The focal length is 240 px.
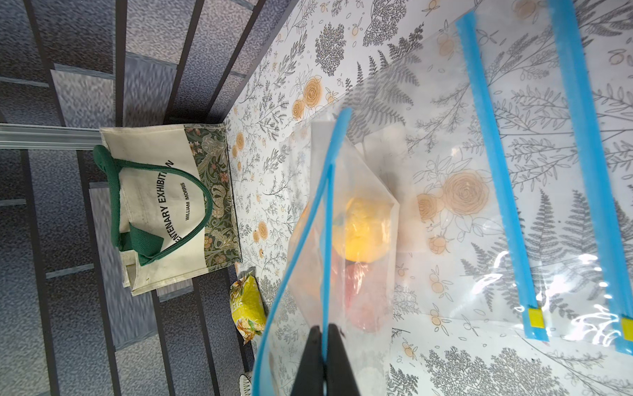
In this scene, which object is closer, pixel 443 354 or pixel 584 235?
pixel 584 235

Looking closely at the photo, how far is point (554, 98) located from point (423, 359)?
0.271 metres

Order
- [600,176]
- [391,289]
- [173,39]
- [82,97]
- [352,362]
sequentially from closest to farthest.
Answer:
[600,176] → [352,362] → [391,289] → [173,39] → [82,97]

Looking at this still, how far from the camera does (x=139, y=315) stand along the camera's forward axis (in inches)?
22.43

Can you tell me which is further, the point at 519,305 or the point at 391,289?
the point at 391,289

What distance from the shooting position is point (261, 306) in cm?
54.8

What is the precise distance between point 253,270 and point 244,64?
1.450 feet

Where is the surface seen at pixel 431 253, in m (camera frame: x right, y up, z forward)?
(0.126, -0.057, 0.254)

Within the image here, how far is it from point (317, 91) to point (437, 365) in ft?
1.205

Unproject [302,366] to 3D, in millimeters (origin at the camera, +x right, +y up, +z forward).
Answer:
(-4, -49, 72)

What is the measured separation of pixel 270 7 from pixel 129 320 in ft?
2.277

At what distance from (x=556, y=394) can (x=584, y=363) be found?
3.7cm

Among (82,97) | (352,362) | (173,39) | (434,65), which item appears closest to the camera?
(434,65)

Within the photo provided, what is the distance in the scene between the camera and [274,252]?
50.1 centimetres

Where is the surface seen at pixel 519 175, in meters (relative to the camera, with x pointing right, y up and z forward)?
(0.170, 0.017, 0.194)

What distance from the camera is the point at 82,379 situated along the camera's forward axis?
0.490 metres

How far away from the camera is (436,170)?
0.243 m

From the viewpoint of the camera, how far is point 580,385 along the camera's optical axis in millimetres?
177

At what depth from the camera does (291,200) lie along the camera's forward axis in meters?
0.435

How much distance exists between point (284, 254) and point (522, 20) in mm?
433

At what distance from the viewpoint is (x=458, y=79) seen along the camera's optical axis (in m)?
0.222

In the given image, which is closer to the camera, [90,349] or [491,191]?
[491,191]

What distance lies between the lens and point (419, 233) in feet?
0.861
